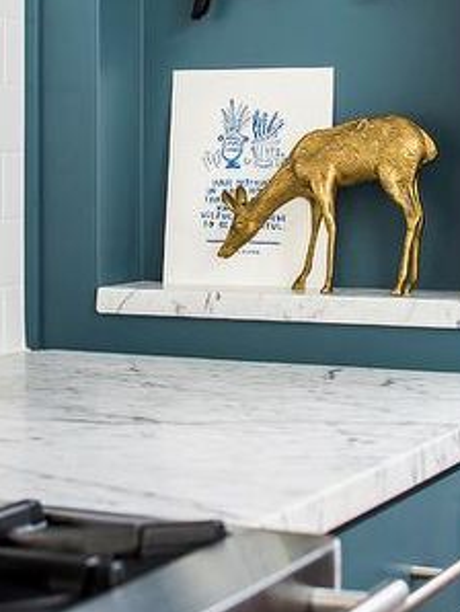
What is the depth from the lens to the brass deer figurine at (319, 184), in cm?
225.6
